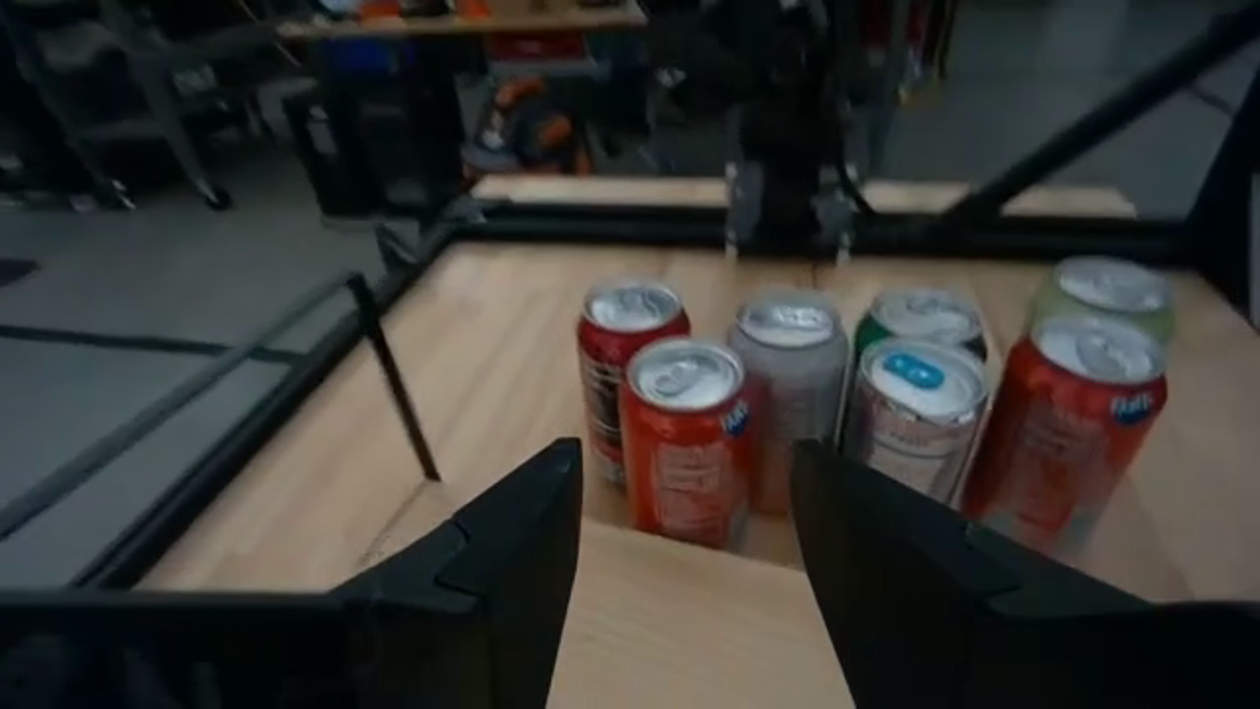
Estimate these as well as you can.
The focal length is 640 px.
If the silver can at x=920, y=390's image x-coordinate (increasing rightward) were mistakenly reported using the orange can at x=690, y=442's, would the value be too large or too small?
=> Too small.
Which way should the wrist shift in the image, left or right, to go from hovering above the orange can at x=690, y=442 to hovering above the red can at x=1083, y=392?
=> Right.
